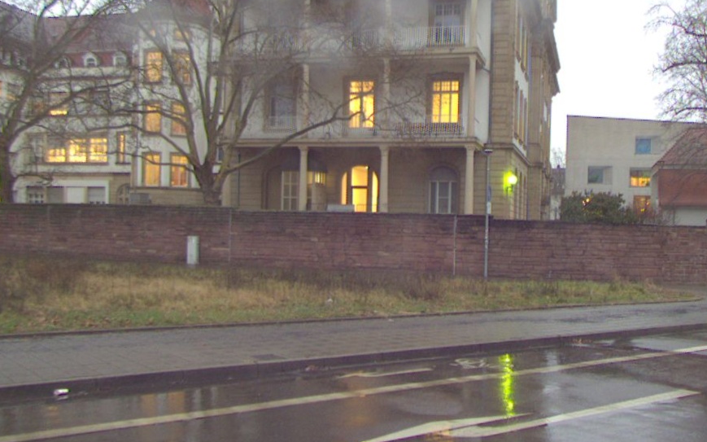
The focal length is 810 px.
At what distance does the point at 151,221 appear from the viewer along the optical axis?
34218 mm

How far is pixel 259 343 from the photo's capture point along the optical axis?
36.2ft

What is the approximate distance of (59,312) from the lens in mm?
12661

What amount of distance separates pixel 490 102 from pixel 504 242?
1435 cm

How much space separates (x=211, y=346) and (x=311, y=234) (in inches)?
837

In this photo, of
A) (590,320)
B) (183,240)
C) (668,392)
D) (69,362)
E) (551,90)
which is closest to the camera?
(668,392)

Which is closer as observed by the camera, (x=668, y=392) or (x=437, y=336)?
(x=668, y=392)

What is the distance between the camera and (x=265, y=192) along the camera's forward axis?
46697 mm

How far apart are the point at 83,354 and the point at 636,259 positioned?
25.0m

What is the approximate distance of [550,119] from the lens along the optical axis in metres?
65.7

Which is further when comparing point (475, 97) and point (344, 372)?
point (475, 97)

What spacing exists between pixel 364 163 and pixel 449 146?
484 cm

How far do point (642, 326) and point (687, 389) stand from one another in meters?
6.60

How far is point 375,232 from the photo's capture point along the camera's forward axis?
102ft

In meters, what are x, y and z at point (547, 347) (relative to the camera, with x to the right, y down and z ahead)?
(3.15, 1.98, 12.97)

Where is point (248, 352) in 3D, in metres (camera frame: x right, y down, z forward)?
(-1.33, 1.62, 10.31)

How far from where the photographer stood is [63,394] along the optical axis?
8183 millimetres

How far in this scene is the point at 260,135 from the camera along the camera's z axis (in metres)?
46.7

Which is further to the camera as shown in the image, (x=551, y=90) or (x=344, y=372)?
(x=551, y=90)

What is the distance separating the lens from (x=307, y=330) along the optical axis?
41.0 ft

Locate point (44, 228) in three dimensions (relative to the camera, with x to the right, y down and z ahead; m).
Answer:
(-13.70, 0.32, 36.28)

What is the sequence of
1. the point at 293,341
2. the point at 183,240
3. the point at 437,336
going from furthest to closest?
the point at 183,240, the point at 437,336, the point at 293,341

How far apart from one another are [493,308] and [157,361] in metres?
9.02
